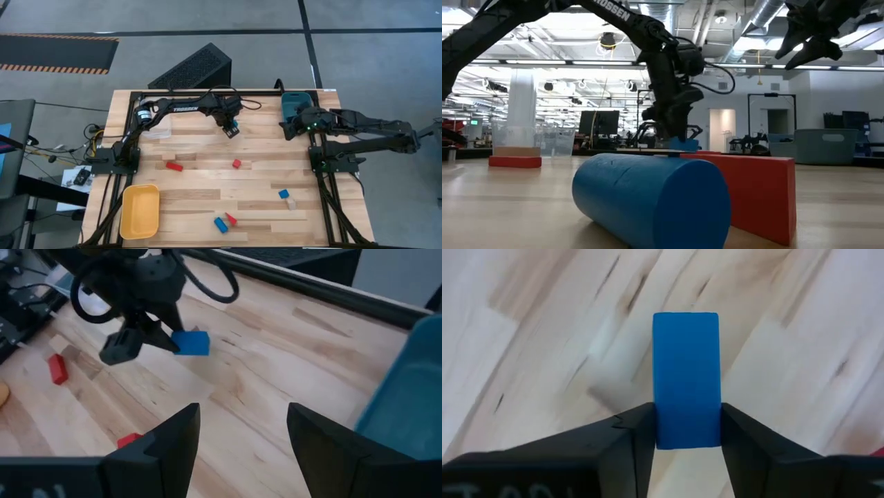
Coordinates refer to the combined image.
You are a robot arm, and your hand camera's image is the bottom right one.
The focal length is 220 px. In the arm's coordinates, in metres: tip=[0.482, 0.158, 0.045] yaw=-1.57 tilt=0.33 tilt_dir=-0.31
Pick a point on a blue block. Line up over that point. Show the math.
Blue block: pixel (686, 377)
Where the gripper would land: (685, 415)
Gap right in the picture ≈ -0.001 m
Gap up in the picture ≈ 0.018 m
Picture right, in the arm's axes = (cos(yaw), sin(yaw)) = (cos(-1.57), sin(-1.57)) = (0.001, -1.000)
Picture up, in the arm's axes = (-sin(yaw), cos(yaw)) = (1.000, 0.001)
Move = gap right · picture right + gap up · picture up = -0.001 · (0.001, -1.000) + 0.018 · (1.000, 0.001) = (0.018, 0.001) m
New position = tip + move = (0.482, 0.158) + (0.018, 0.001) = (0.500, 0.159) m
Length of the move = √(0.018² + 0.001²) = 0.018 m
Lined up to begin with (within 0.02 m)? 0.018 < 0.02, so yes
